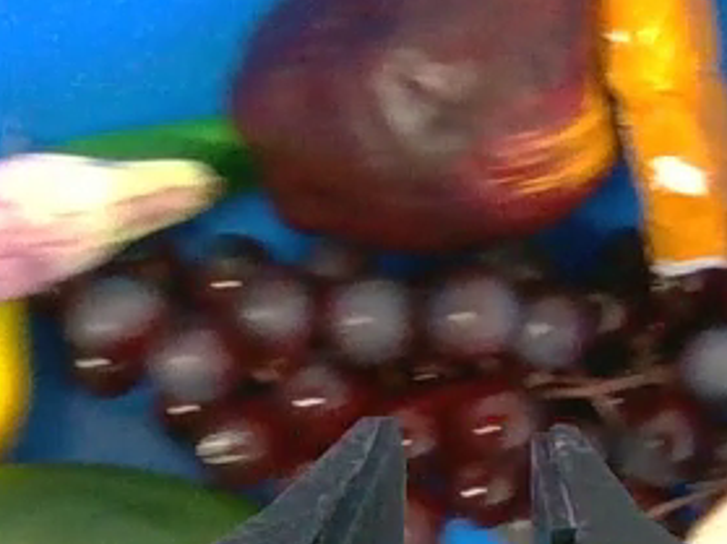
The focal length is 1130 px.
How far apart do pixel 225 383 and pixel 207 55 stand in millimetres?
77

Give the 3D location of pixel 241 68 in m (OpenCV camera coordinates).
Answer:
(-0.025, -0.042, 0.244)

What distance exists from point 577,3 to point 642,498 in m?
0.106

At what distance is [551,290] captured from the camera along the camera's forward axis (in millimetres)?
243

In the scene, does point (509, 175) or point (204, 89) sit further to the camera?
point (204, 89)

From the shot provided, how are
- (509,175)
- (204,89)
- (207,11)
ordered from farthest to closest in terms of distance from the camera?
(204,89)
(207,11)
(509,175)

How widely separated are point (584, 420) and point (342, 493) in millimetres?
148

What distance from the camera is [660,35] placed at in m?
0.224

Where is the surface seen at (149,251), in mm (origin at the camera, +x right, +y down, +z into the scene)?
(-47, -5, 262)

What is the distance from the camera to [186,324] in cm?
24.9

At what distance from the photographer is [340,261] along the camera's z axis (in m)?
0.248

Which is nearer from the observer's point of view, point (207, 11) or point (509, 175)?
point (509, 175)

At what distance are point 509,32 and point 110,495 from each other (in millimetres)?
121

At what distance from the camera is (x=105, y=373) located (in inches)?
10.34

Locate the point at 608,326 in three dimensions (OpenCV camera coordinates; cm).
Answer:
(5.6, 1.2, 25.4)

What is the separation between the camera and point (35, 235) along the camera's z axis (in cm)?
23.8

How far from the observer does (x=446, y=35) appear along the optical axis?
0.219 m

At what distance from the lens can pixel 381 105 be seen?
0.222 meters

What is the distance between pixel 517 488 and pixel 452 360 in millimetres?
32

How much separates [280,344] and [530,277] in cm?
5.7

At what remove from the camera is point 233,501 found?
0.245 m

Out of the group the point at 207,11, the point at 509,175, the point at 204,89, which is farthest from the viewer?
the point at 204,89

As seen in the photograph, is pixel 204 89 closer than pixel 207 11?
No
